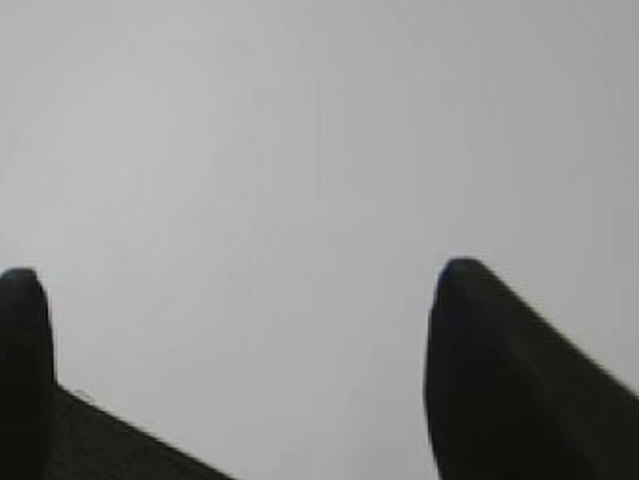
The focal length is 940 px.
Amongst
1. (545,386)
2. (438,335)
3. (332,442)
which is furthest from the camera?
(332,442)

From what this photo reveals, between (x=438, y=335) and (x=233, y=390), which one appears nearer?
(x=438, y=335)

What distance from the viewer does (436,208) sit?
13.42 inches

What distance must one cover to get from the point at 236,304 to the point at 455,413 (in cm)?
21.6

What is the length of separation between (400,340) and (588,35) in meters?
0.14

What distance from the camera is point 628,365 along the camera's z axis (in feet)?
1.09

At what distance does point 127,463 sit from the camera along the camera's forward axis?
0.95 metres

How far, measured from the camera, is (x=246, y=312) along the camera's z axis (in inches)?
12.76

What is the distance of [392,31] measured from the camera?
36.0 centimetres

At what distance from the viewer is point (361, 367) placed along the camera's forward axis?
323 millimetres

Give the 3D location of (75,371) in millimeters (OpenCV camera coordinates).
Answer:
(-81, 43, 313)

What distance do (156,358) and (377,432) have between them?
0.08 metres

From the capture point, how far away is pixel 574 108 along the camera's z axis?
1.173 ft

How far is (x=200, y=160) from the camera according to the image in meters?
0.34

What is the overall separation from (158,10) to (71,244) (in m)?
0.10

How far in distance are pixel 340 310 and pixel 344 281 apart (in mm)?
10

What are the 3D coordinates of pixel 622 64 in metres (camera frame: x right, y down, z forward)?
(0.116, -0.067, 0.365)

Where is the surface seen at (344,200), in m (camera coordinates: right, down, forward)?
(0.009, -0.014, 0.339)

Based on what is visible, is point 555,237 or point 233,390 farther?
point 555,237

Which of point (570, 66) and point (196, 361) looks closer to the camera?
point (196, 361)

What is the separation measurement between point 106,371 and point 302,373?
6.5 centimetres

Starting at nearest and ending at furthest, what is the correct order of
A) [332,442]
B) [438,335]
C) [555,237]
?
[438,335]
[332,442]
[555,237]

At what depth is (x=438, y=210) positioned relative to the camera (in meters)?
0.34
